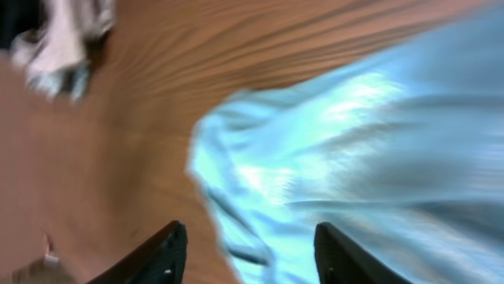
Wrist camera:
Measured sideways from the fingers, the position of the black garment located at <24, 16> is 281 mm to the left.
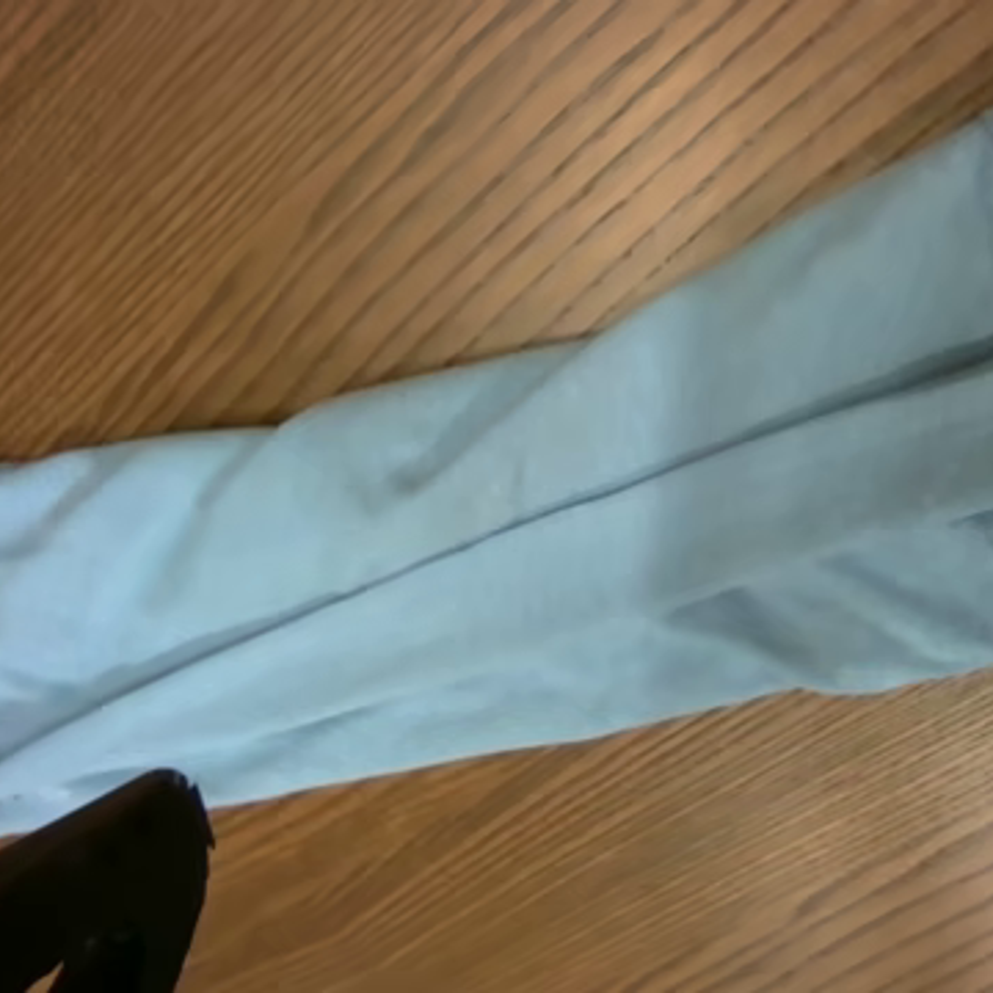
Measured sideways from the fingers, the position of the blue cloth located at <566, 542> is 20 mm to the left.
